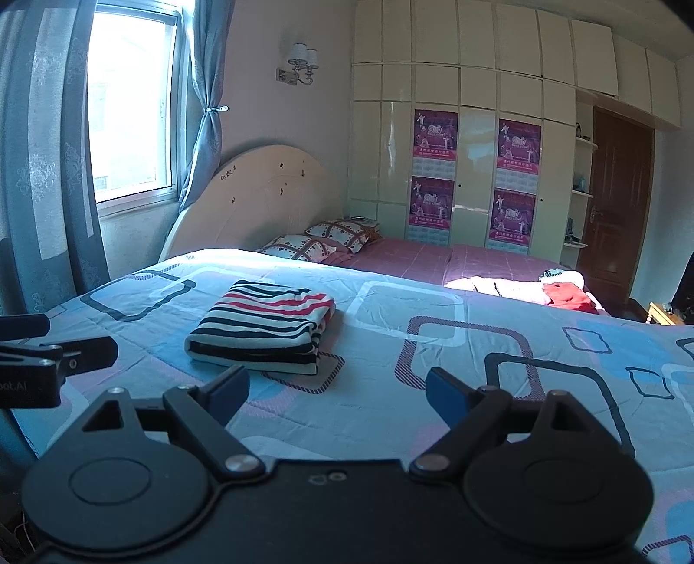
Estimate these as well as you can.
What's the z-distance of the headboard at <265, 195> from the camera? 180.0 centimeters
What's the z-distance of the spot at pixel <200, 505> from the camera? 4.4 centimeters
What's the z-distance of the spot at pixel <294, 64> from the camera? 164.5 centimeters
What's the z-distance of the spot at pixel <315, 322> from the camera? 56.8 centimeters
